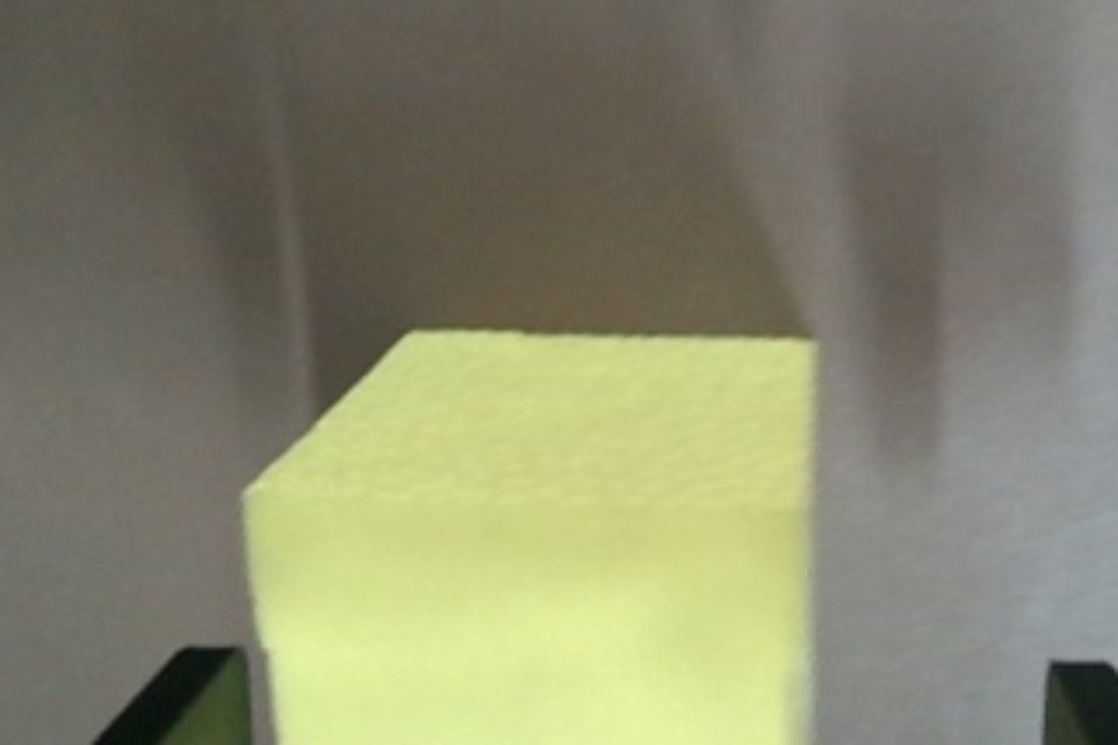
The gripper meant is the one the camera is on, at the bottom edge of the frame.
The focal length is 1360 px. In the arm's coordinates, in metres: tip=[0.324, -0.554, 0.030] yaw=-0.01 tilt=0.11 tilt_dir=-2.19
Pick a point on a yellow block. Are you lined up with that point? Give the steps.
Yellow block: at (541, 708)
Where the gripper would land: (650, 730)
Offset right in the picture ≈ -0.008 m
Offset up in the picture ≈ 0.017 m
Picture right, in the arm's axes = (cos(yaw), sin(yaw)) = (cos(-0.01), sin(-0.01)) = (1.000, -0.010)
Picture up, in the arm's axes = (-sin(yaw), cos(yaw)) = (0.010, 1.000)
Move = offset right × picture right + offset up × picture up = -0.008 × (1.000, -0.010) + 0.017 × (0.010, 1.000) = (-0.008, 0.017) m
New position = tip + move = (0.324, -0.554) + (-0.008, 0.017) = (0.316, -0.537) m
Distance to move = √((-0.008)² + 0.017²) = 0.019 m
Lined up (within 0.02 m)? 0.019 < 0.02, so yes
